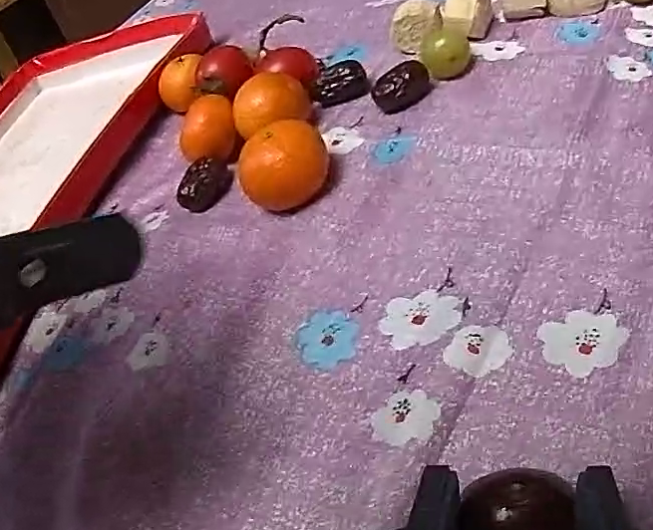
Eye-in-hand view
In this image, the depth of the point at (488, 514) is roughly 11 centimeters.
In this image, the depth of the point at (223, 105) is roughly 28 centimeters.
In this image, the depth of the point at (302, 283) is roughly 21 centimeters.
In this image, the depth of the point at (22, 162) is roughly 40 centimeters.
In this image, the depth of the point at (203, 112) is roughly 28 centimeters.
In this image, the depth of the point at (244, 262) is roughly 23 centimeters.
